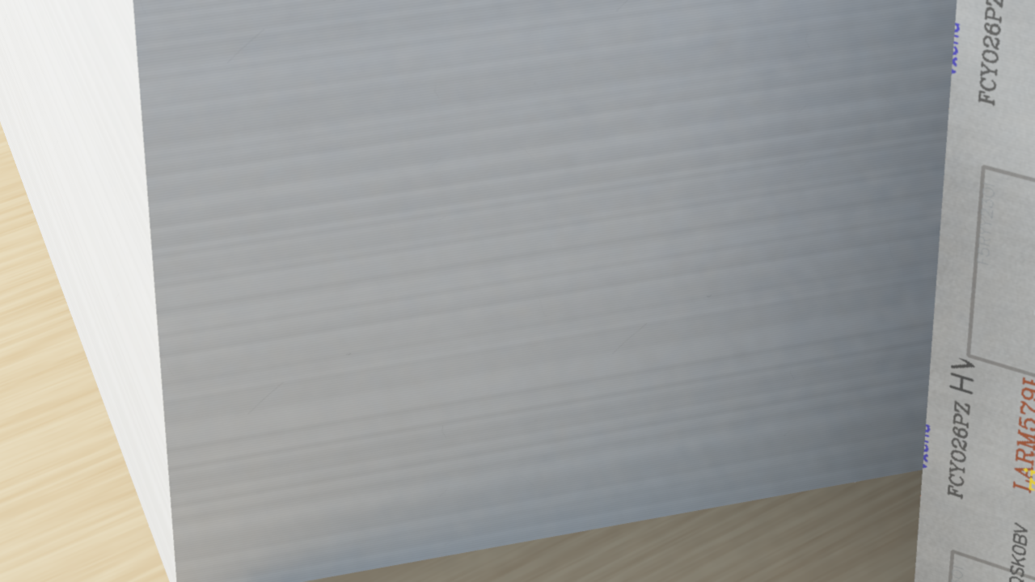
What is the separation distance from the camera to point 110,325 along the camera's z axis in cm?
71.1

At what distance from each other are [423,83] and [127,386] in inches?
4.82

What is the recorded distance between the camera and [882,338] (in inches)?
27.35

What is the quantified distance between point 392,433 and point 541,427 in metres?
0.036

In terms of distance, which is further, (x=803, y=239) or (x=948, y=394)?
(x=803, y=239)

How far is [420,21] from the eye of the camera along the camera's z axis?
2.029 feet

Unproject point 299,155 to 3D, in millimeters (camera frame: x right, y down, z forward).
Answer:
(-47, -29, 625)

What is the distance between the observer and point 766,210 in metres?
0.668

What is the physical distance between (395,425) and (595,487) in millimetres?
55

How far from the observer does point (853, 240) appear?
67.9 centimetres

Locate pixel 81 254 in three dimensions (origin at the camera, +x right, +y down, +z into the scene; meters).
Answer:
(-0.111, -0.009, 0.746)

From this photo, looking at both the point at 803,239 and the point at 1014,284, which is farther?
the point at 803,239

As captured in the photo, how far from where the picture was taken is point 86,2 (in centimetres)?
66.3

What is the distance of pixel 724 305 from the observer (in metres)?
0.676

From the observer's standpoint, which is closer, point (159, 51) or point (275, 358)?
point (159, 51)

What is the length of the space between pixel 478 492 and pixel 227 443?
0.207 feet

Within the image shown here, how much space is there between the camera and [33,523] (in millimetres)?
699

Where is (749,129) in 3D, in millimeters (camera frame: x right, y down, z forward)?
(52, -36, 656)

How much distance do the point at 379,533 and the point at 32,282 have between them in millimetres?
172

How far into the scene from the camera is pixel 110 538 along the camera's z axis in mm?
693

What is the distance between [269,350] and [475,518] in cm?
7.1
